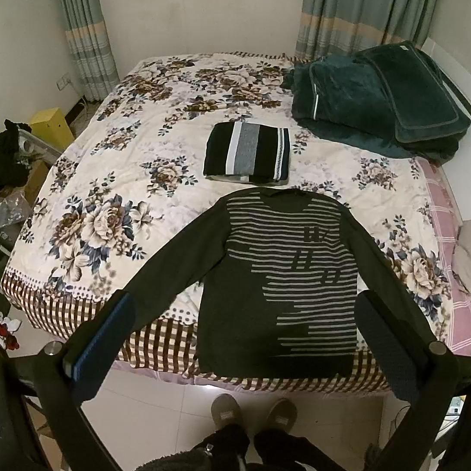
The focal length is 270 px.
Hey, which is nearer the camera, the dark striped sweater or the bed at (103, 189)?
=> The dark striped sweater
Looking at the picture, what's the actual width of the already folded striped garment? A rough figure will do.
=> 266 millimeters
